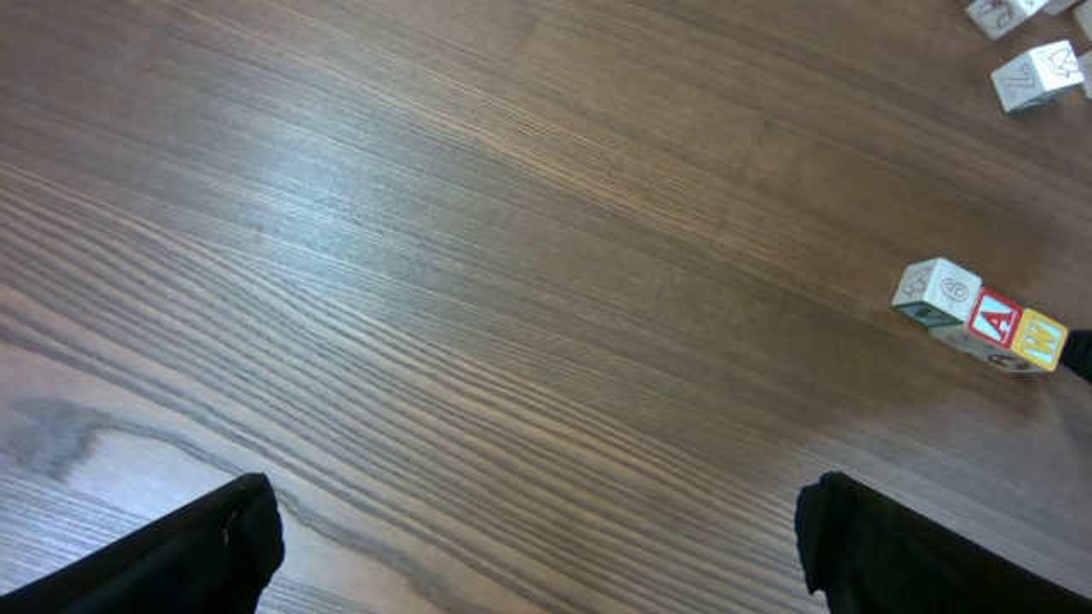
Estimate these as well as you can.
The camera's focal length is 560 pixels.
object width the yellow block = 2.9 cm
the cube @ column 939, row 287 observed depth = 32.7 cm
